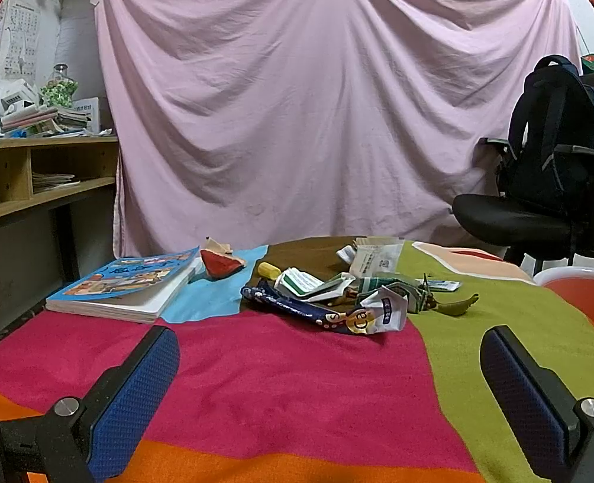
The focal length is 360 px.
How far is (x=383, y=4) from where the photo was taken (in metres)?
1.054

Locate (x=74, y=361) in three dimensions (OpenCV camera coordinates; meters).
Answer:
(-0.184, 0.100, 0.247)

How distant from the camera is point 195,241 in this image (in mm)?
1190

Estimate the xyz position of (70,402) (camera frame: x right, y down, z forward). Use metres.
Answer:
(-0.057, 0.040, 0.071)

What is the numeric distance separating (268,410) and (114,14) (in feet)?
4.287

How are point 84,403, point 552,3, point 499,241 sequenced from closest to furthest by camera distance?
point 84,403 < point 499,241 < point 552,3

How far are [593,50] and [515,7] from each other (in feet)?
1.674

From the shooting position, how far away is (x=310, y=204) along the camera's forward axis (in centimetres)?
122.7

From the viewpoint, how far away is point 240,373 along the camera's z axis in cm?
24.0

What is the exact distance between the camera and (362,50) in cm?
110.4

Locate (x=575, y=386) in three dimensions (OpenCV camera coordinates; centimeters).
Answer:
(19.0, 10.5, 18.2)

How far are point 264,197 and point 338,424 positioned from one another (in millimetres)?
1054

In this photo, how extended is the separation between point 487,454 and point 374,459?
2.36 inches

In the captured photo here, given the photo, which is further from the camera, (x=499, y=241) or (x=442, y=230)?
(x=442, y=230)

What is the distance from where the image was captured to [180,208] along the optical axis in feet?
3.820

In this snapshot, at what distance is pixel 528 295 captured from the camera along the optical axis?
33.0cm

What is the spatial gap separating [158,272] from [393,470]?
34.4cm

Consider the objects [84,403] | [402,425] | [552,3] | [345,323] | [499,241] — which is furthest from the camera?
[552,3]

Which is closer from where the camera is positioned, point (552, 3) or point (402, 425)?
point (402, 425)

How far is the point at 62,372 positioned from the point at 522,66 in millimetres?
1580

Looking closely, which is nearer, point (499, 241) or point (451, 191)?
point (499, 241)

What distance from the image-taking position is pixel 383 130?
3.841 feet

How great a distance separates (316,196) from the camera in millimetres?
1221
